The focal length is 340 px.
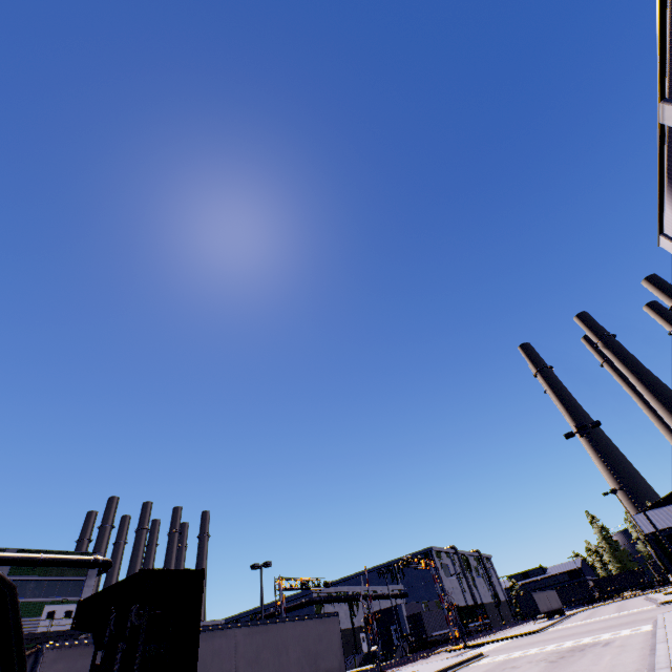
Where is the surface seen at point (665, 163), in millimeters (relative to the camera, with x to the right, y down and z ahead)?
(14956, -7847, 15266)

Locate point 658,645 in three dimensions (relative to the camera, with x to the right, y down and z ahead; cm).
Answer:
(1011, 968, 1052)

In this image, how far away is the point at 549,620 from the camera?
5141 centimetres

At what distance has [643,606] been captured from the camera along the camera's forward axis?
36000mm

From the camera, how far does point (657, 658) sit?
8.74m

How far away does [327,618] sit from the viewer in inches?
780

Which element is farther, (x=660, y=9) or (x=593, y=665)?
(x=593, y=665)

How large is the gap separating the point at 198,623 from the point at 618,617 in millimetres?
43722

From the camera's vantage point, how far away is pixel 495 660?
2017cm

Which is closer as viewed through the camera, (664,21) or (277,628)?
(664,21)

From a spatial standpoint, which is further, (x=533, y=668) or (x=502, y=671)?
(x=502, y=671)

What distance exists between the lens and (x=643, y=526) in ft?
131

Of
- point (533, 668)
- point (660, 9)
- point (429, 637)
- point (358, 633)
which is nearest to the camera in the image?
point (660, 9)

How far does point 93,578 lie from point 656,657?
48645 mm

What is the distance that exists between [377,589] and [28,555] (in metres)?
59.9

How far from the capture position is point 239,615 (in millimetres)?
61688

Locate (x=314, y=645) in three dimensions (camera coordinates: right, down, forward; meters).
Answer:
(-1.17, 16.84, 18.30)

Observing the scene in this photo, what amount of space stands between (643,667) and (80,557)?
1856 inches

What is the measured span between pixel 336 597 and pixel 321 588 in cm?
2247

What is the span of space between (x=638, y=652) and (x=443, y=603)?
3654 cm

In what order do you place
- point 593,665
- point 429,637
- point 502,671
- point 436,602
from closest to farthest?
1. point 593,665
2. point 502,671
3. point 429,637
4. point 436,602

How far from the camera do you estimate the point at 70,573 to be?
35969 millimetres

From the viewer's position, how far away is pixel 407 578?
75688mm
